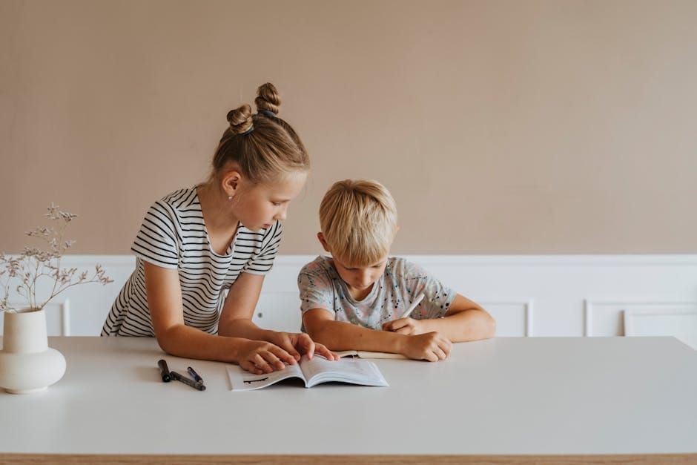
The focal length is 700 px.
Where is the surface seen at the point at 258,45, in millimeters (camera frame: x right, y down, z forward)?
(-363, -752, 2801)

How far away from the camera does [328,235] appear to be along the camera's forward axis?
1.71 m

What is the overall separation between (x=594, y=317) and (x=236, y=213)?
1.89m

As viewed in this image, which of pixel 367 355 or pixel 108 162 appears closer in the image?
pixel 367 355

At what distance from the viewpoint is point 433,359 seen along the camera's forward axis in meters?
1.46

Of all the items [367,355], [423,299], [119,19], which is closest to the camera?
[367,355]

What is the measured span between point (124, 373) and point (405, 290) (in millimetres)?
772

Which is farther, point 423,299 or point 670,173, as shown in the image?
point 670,173

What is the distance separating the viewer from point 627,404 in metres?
1.18

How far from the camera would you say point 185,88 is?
9.20 feet

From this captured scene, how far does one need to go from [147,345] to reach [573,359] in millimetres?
954

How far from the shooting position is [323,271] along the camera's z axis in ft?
5.93

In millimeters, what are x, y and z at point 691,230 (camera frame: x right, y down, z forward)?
(1434, -9, 2908)

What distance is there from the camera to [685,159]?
2891mm

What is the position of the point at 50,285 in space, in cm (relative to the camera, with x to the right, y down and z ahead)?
(-123, 22, 287)

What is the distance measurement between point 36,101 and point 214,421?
7.13 ft

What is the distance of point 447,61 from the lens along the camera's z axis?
9.26 ft

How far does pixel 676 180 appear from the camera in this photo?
9.50ft

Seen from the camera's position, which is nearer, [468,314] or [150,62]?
[468,314]

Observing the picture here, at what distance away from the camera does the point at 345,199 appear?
1720 mm

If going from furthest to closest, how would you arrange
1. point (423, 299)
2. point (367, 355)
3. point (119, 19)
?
point (119, 19) → point (423, 299) → point (367, 355)

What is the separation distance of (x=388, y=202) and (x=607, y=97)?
5.06ft

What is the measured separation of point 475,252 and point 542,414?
1.79 meters
